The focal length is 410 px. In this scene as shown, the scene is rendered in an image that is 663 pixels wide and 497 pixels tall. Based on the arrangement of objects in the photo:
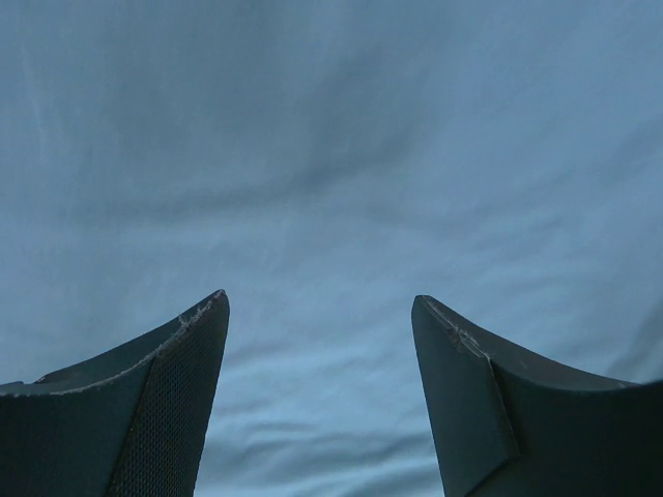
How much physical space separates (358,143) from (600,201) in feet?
0.47

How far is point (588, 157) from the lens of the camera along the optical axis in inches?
8.61

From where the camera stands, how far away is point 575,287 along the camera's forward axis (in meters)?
0.25

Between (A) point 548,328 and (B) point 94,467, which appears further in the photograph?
(A) point 548,328

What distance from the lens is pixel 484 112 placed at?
20.4cm

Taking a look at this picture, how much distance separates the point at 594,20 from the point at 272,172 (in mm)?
170

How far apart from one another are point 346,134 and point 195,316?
125 millimetres

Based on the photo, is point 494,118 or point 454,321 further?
point 494,118

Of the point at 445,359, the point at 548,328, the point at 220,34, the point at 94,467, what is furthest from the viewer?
the point at 548,328

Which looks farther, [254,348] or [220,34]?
[254,348]

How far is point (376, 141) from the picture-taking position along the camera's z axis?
8.10 inches

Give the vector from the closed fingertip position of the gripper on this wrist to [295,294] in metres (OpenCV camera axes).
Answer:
(-0.018, 0.007, 0.088)

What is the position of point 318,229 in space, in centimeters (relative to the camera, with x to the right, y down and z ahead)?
(-0.8, -1.2, 22.3)

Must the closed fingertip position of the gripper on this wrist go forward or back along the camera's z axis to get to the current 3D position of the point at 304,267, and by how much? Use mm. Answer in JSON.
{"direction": "forward", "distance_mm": 82}

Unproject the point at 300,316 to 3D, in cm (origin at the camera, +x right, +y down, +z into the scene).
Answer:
(-1.9, 3.9, 24.3)

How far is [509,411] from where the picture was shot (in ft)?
0.24

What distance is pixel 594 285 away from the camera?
253 millimetres

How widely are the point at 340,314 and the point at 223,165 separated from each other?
109mm

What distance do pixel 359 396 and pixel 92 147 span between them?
0.21 meters

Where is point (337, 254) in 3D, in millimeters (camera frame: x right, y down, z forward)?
(3, 2, 229)

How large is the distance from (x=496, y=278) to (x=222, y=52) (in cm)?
19.3

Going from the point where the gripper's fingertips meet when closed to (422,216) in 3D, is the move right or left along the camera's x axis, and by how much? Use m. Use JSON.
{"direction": "right", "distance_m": 0.053}

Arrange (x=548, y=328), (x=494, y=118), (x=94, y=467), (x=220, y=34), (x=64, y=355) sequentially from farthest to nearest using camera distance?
1. (x=548, y=328)
2. (x=64, y=355)
3. (x=494, y=118)
4. (x=220, y=34)
5. (x=94, y=467)

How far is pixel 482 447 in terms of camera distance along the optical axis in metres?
0.09

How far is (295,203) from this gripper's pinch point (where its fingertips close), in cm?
8.1

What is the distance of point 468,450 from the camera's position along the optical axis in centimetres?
9.3

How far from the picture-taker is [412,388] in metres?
0.27
